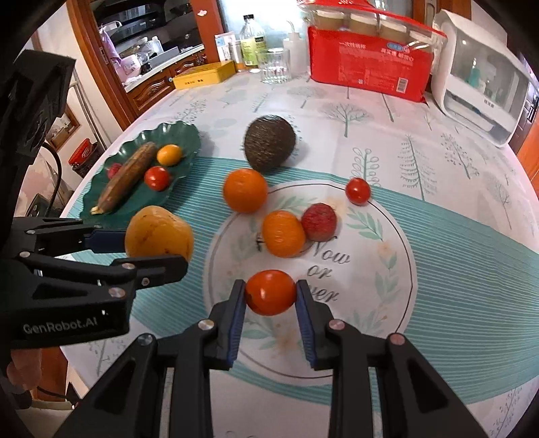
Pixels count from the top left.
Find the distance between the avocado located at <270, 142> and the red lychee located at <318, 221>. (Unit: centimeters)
Around 10.1 centimeters.

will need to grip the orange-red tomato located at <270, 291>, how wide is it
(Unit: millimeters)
I'd estimate 28 millimeters.

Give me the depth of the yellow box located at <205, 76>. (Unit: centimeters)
Somewhere near 44.3 centimeters.

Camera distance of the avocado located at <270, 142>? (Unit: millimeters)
That's 204 millimeters.

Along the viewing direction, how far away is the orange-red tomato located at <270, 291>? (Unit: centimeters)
I'd say 10.4 centimeters.

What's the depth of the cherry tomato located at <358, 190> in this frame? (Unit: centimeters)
Maybe 18.9 centimeters.

